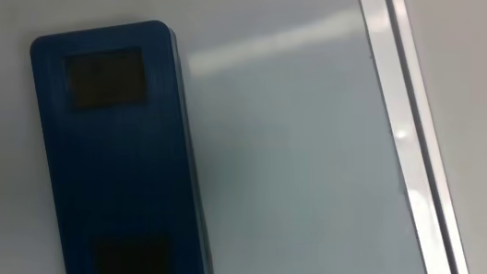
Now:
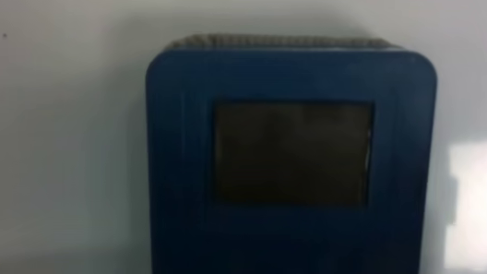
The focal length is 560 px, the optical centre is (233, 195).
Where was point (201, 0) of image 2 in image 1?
[59, 31]
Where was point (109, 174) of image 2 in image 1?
[21, 129]
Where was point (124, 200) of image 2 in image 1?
[31, 142]
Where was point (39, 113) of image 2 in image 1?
out of view
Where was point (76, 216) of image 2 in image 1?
[5, 155]
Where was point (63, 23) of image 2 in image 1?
out of view
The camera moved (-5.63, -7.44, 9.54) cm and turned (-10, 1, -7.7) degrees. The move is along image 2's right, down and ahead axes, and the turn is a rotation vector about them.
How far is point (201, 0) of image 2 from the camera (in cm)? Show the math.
Match in image 1: (59, 31)
Lens distortion: small
Corrected for the turn = (59, 31) rotated by (10, -1, 7.7) degrees = (67, -108)
Disparity in x = 67 - 201 = -134 px
Pixels from centre = 67 - 233 = -166 px
Depth = (focal length · move right - pixels from centre · move ahead) / disparity = (560 · (-5.63) - (-166) · 9.54) / (-134) = (-3152.8 - (-1583.64)) / (-134) = -1569.16 / (-134) = 11.7 cm
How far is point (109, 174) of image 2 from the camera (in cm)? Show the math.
Match in image 1: (21, 129)
Lens distortion: small
Corrected for the turn = (21, 129) rotated by (10, -1, 7.7) degrees = (19, -4)
Disparity in y = -4 - 174 = -178 px
Pixels from centre = -4 - 195 = -199 px
Depth = (focal length · move down - pixels from centre · move ahead) / disparity = (560 · (-7.44) - (-199) · 9.54) / (-178) = (-4166.4 - (-1898.46)) / (-178) = -2267.94 / (-178) = 12.7 cm
